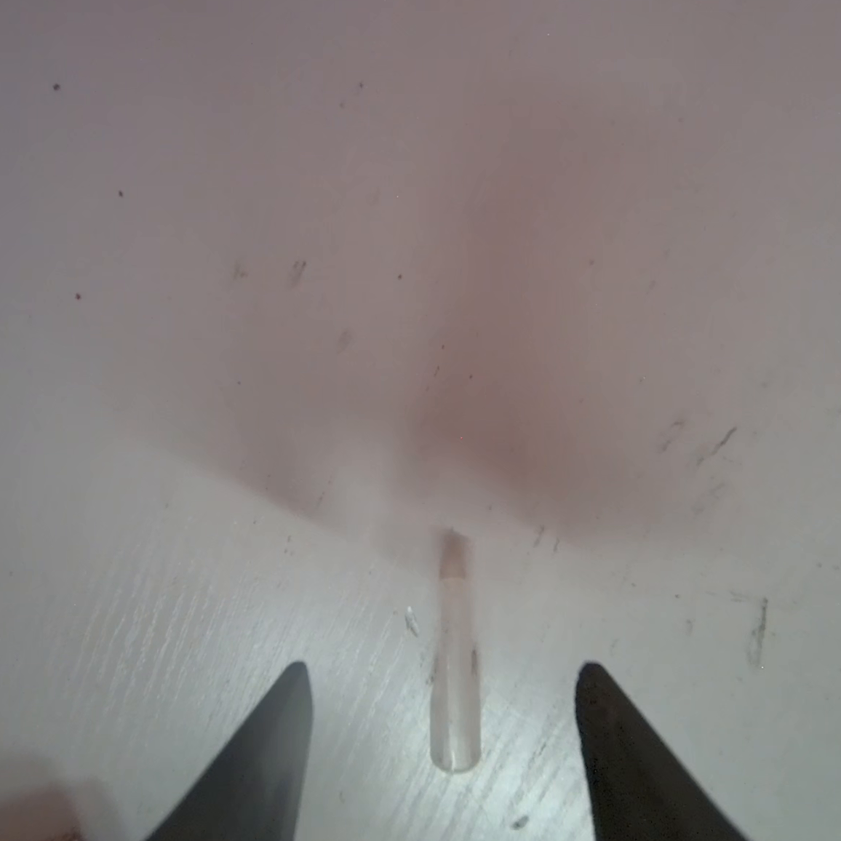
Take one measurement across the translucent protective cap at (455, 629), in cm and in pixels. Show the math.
Physical span: about 6.1 cm
Opposite edges: (455, 532), (455, 772)
Span in pixels = 772 - 532 = 240 px
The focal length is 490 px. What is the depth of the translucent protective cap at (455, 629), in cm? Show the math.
Distance = focal length * physical span / span in pixels = 490 * 6.1 / 240 = 12.5 cm
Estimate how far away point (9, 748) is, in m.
0.130
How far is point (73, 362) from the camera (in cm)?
11.8
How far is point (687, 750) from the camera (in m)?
0.125
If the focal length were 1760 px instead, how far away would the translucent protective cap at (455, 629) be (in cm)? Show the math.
Distance = focal length * physical span / span in pixels = 1760 * 6.1 / 240 = 44.7 cm
